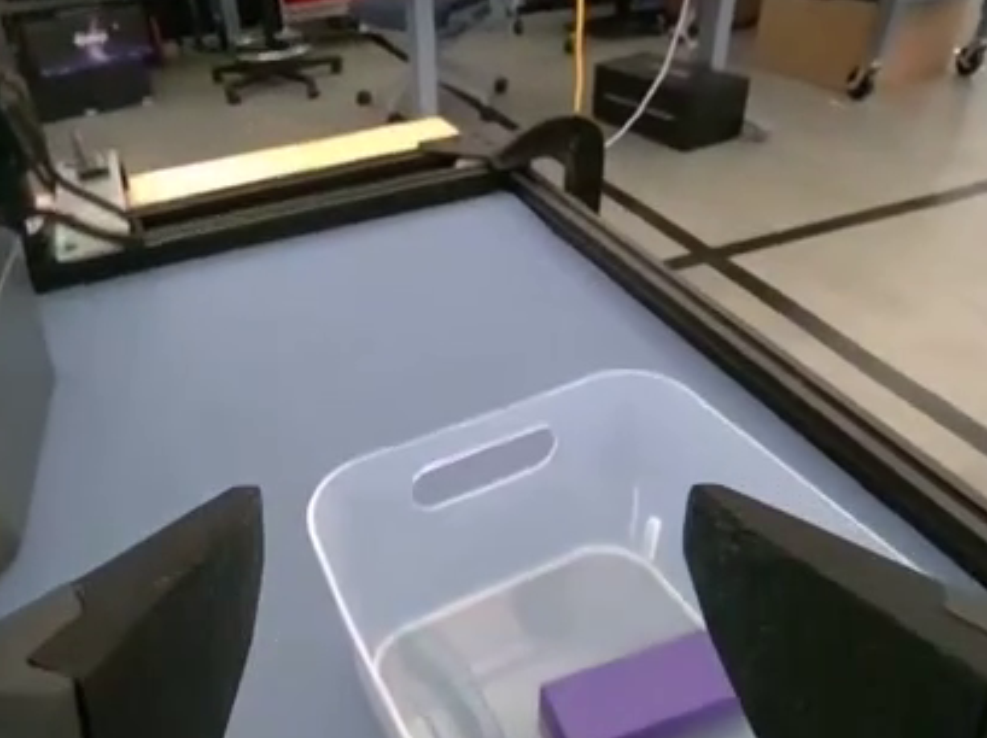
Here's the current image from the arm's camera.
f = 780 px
Input: Tell me the along-axis distance from the gripper's tips to the purple block at pixel (x=638, y=700). Measure in millimeters. Number only.
Output: 97
Input: Is the purple block at pixel (x=638, y=700) sitting left or right of the fingertips?
Output: right
